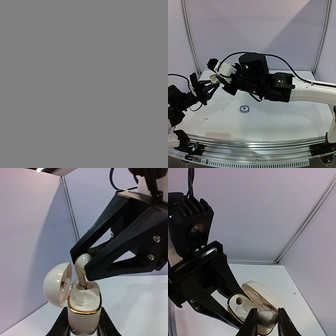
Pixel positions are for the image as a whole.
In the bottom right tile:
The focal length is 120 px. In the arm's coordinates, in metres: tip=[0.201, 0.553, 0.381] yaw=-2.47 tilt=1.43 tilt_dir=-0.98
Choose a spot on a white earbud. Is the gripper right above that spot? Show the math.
White earbud: at (267, 318)
Where the gripper would land: (267, 313)
Error right in the picture: about -0.005 m
Error up in the picture: about -0.009 m
Picture right, in the arm's axes = (cos(yaw), sin(yaw)) = (cos(-2.47), sin(-2.47)) = (-0.783, -0.622)
Picture up, in the arm's axes = (-sin(yaw), cos(yaw)) = (0.622, -0.783)
Move = error right * picture right + error up * picture up = -0.005 * (-0.783, -0.622) + (-0.009) * (0.622, -0.783) = (-0.002, 0.010) m
Target = tip + move = (0.201, 0.553) + (-0.002, 0.010) = (0.199, 0.563) m
Length of the move = sqrt((-0.002)^2 + 0.010^2) = 0.010 m
Lined up (within 0.02 m)? 0.010 < 0.02, so yes
